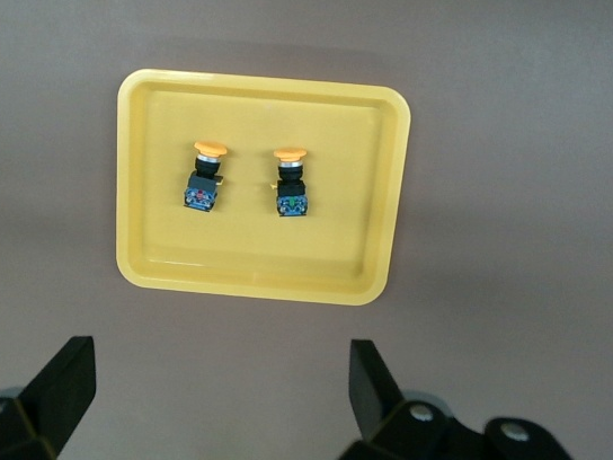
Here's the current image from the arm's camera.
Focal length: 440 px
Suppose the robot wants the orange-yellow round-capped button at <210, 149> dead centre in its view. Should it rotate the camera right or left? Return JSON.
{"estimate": "left"}

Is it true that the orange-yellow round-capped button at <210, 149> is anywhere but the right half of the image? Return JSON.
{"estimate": "yes"}

